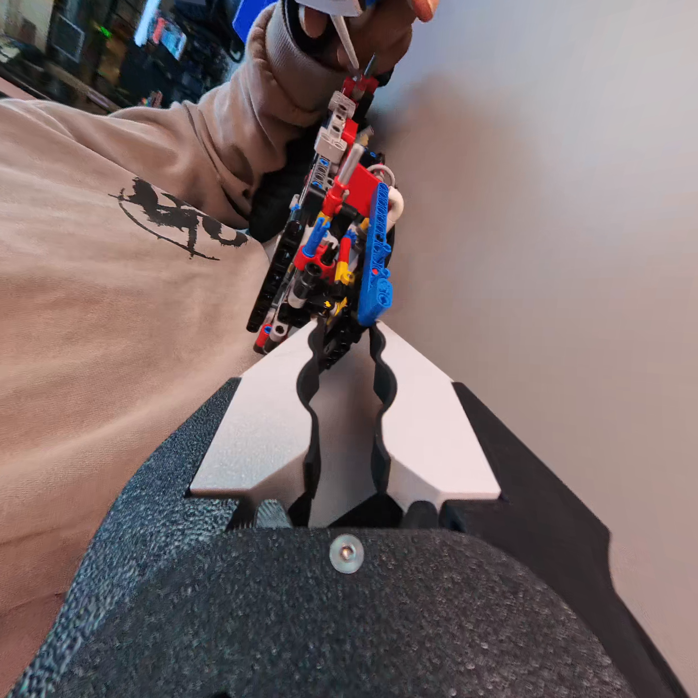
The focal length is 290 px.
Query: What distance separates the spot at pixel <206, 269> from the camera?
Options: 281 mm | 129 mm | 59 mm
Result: 281 mm
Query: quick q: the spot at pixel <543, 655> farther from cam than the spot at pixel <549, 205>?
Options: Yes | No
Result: No
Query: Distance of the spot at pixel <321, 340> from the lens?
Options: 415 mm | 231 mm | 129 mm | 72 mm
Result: 129 mm
